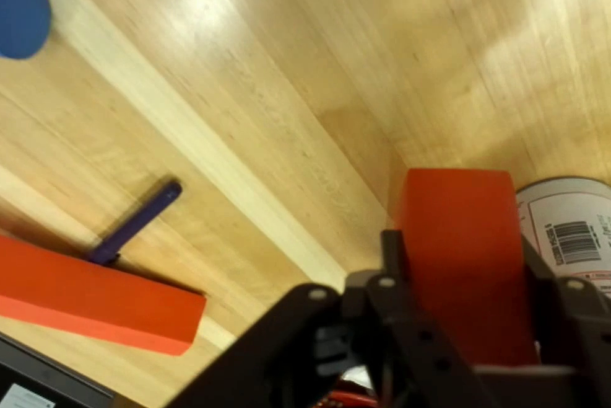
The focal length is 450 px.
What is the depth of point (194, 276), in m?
0.324
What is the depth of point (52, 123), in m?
0.238
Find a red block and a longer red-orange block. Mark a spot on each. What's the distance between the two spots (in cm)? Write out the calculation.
Red block: at (472, 292), depth ≈ 13.9 cm
Longer red-orange block: at (88, 292), depth ≈ 28.6 cm
Offset in the image plane ≈ 21.1 cm
Depth offset = 28.6 - 13.9 = 14.7 cm
Straight-line distance = √(offset in the image plane² + depth offset²) = √(21.1² + 14.7²) = 25.7 cm
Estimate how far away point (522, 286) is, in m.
0.142
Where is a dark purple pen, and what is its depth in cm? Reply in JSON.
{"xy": [137, 222], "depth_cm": 27.5}
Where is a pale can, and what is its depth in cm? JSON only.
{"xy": [585, 233], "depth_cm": 21.0}
